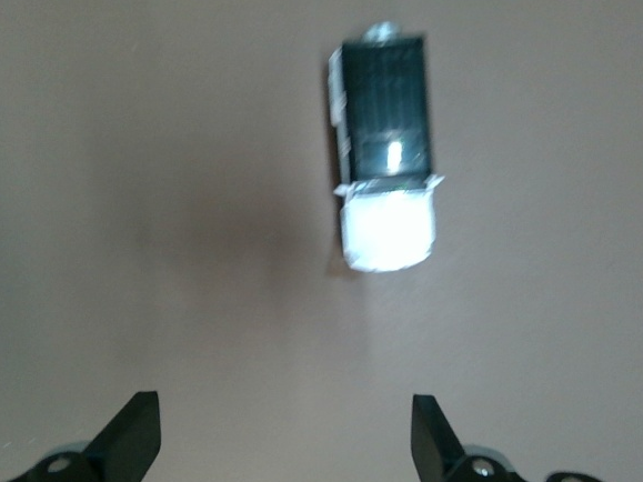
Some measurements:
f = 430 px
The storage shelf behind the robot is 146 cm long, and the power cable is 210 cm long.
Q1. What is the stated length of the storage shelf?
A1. 146 cm

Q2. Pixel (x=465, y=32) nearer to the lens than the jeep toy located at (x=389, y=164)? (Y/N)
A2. N

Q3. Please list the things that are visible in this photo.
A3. The photo shows a small white and dark object resembling a toy vehicle, a plain greyish-beige surface, and two black gripper fingers.

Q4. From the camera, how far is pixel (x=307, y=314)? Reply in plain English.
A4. Measured from the camera, pixel (x=307, y=314) is 275 mm away.

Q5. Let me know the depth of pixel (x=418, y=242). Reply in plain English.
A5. In camera coordinates, pixel (x=418, y=242) has a depth of 242 mm.

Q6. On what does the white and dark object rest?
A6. On a plain greyish-beige surface.

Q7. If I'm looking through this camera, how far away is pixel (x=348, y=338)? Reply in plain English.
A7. The z-distance from the camera to pixel (x=348, y=338) is 277 mm.

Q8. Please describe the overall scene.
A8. A small object resembling a toy vehicle, with a bright white end and a dark ribbed section, rests on a plain greyish-beige surface. Two black gripper fingers enter from the bottom edge of the image. The view is somewhat blurry, and a soft brownish shadow or reflection appears to the left of the object.

